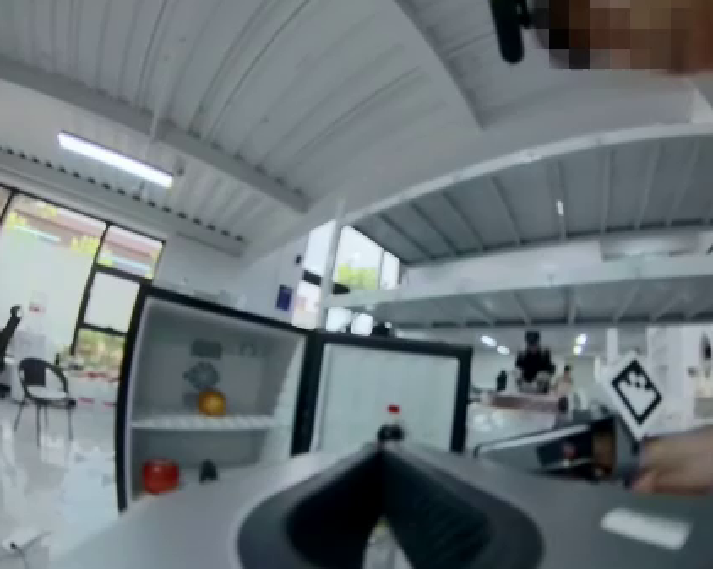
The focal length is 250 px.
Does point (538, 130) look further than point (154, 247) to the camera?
No

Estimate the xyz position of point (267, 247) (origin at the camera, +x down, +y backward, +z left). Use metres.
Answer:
(-0.540, -3.566, 1.256)

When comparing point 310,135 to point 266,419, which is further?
point 310,135

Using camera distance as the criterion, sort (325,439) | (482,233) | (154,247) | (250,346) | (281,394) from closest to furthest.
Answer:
1. (325,439)
2. (281,394)
3. (250,346)
4. (482,233)
5. (154,247)

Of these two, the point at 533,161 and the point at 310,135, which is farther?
the point at 310,135

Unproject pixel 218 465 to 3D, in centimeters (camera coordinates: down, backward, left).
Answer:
(49.2, -56.7, 39.9)

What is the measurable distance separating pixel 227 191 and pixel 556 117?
318.1 centimetres

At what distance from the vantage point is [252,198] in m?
2.95

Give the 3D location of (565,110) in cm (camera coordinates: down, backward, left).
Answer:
(-107.7, -109.2, -118.5)

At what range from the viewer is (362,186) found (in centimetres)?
228.7

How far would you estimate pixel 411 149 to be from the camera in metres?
1.90

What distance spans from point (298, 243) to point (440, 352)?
4.44 meters

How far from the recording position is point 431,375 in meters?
0.57

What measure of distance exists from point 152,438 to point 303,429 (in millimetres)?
406

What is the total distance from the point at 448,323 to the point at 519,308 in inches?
17.02

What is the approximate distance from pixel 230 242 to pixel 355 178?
262.6 centimetres

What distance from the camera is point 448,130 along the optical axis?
5.448ft

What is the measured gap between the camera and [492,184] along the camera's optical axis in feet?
2.77

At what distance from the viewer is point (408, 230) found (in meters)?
1.29

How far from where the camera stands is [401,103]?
1607 millimetres

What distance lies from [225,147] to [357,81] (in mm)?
1408

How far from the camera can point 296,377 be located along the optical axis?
61.5 cm

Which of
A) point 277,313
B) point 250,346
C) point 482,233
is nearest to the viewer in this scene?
point 250,346
